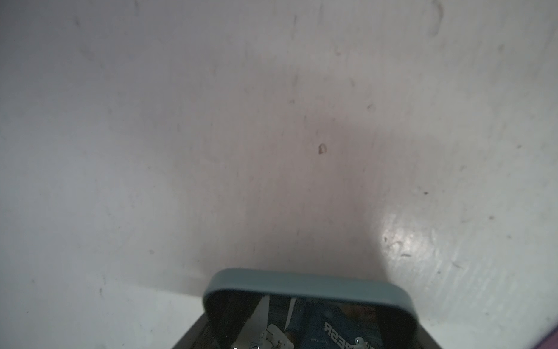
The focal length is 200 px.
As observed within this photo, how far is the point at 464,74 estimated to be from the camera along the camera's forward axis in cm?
6.0

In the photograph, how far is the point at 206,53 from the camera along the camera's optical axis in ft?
0.237

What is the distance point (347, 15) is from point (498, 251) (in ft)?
0.329

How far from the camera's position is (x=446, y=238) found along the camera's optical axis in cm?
7.4

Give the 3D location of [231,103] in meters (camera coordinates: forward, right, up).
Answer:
(0.075, -0.016, 0.023)

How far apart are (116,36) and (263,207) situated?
7.4 cm

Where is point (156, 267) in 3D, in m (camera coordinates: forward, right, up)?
(0.100, -0.059, -0.043)

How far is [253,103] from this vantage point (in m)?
0.074

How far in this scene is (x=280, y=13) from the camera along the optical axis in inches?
2.59

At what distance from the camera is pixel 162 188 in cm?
8.8

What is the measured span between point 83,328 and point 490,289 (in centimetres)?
21.2

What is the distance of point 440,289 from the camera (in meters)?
0.080

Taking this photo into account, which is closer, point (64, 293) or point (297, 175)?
point (297, 175)

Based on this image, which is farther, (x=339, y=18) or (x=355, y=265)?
(x=355, y=265)

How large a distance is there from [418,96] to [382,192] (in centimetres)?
3.3

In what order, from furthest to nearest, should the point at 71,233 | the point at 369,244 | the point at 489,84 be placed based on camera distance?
the point at 71,233
the point at 369,244
the point at 489,84

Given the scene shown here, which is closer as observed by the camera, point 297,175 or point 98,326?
point 297,175

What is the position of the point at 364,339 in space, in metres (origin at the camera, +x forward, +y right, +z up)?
(0.071, 0.033, -0.060)

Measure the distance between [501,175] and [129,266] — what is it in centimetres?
16.3

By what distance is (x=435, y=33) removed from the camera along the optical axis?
59 millimetres

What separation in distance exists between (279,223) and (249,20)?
6.7cm

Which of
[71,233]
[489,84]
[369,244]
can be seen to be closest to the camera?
[489,84]

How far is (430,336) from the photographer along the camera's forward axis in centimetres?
5.6
